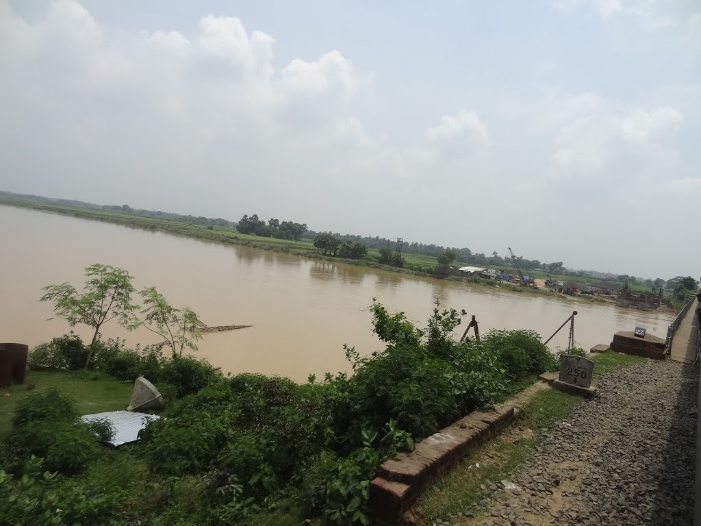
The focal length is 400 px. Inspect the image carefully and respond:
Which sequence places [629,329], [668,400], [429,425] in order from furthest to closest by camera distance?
[629,329], [668,400], [429,425]

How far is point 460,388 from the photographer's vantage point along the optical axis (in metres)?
4.60

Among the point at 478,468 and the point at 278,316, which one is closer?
the point at 478,468

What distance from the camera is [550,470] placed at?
3.75 metres

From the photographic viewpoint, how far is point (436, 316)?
612 cm

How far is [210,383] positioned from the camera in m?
7.31

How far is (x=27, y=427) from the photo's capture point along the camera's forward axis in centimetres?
448

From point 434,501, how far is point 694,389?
272 inches

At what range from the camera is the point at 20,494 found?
2902 mm

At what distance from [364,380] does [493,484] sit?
155 centimetres

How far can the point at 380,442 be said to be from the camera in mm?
3467

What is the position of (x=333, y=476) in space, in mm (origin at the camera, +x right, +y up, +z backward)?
(-140, -1713, -3230)

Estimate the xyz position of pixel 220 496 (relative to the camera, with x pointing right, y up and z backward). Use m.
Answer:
(-1.12, -2.01, -3.47)

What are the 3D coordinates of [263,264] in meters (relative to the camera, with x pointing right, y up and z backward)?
(-8.69, -0.17, -40.03)

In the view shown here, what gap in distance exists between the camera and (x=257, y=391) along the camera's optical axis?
5.26 m

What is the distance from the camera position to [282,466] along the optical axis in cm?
381

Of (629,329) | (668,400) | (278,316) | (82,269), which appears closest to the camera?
(668,400)

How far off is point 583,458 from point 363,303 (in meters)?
21.0

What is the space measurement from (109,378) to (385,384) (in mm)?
6447

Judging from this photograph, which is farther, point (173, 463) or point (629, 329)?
point (629, 329)

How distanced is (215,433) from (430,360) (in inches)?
108

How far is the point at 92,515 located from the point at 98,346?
6.67 m

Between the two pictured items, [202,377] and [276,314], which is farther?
[276,314]
